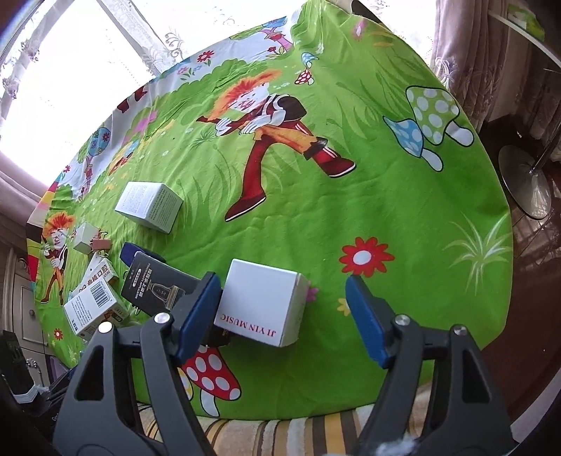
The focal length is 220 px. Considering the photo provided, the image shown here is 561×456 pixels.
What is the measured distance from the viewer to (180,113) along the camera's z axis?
33.3cm

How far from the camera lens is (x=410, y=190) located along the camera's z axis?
13.8cm

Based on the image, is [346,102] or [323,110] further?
[323,110]

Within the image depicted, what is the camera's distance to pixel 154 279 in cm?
13.6

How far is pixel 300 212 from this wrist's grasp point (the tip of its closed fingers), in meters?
0.06

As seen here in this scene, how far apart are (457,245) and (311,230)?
0.11 m

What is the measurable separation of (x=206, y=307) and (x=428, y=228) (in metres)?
0.14

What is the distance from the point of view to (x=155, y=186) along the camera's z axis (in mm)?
190

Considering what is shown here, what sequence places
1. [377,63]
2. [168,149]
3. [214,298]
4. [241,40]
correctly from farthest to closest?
[241,40]
[168,149]
[377,63]
[214,298]

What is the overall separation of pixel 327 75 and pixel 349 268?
21.2 centimetres

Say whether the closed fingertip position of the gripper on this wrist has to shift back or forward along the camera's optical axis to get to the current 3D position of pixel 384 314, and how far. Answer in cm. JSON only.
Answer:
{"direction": "back", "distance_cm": 5.3}

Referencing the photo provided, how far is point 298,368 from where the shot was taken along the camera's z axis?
118 millimetres

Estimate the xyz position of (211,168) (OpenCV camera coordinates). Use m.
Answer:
(-0.080, -0.055, 0.226)

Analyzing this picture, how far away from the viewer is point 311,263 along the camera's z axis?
0.485ft

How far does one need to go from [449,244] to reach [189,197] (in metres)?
0.24

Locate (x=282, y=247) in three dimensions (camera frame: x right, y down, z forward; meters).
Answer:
(-0.001, 0.022, 0.160)

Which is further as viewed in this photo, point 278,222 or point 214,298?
point 278,222

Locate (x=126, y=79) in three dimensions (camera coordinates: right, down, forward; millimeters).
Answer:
(-467, -412, 409)

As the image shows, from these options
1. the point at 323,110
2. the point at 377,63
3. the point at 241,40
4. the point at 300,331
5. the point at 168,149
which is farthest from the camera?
the point at 241,40

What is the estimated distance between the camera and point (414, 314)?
10.9cm

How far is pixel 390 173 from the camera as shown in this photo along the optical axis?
150 mm

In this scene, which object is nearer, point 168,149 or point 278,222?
point 278,222

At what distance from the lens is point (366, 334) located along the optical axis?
8.0 cm

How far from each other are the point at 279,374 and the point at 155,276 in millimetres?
113

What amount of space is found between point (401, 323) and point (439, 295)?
2.64 inches

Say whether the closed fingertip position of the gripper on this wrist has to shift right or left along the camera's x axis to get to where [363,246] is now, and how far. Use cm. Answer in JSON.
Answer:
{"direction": "right", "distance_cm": 5.3}

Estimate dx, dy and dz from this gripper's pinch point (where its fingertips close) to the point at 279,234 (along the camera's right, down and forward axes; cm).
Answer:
(-0.4, -2.4, 3.6)
